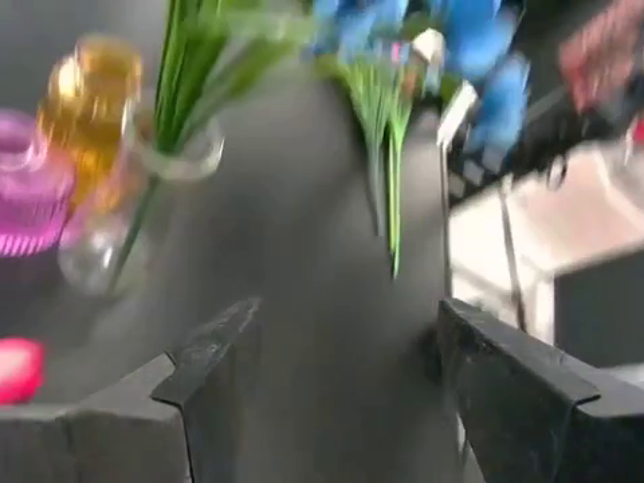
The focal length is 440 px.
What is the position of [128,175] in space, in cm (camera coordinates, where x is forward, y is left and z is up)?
(20.1, 9.0, 3.1)

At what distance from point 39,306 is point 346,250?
0.273 metres

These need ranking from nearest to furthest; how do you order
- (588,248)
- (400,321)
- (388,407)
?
(388,407), (400,321), (588,248)

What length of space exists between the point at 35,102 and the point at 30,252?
0.123 m

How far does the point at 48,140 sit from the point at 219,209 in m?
0.150

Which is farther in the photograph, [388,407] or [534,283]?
[534,283]

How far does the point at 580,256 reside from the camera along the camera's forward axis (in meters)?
3.119

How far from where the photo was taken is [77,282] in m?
0.283

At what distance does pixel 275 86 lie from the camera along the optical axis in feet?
1.612

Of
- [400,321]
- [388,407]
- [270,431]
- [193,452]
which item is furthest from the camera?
[400,321]

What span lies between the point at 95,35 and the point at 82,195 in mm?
196

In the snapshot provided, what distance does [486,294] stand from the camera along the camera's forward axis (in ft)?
7.524

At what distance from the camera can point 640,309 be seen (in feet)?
6.862

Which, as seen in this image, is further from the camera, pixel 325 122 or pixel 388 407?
pixel 325 122

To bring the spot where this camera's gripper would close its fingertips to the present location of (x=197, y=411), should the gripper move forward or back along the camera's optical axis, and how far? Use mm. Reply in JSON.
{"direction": "back", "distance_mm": 48}

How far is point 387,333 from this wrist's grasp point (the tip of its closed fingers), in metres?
0.333

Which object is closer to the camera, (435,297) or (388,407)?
(388,407)

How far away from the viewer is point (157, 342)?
0.984 feet

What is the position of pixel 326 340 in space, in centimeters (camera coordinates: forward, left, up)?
(38.6, -0.4, -8.8)

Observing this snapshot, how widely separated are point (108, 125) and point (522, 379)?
24.6cm

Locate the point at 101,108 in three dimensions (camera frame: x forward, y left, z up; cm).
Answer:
(23.7, 12.2, 7.4)

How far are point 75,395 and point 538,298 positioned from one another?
8.863 ft

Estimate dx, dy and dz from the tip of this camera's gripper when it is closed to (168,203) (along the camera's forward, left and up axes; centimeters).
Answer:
(11.0, 8.6, 3.9)

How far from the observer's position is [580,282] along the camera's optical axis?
2.516 metres

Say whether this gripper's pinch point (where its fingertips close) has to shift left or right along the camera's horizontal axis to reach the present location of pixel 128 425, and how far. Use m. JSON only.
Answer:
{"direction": "left", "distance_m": 0.028}

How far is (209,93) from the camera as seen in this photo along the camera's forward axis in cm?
18.4

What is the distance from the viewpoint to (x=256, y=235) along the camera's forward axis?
38.9 cm
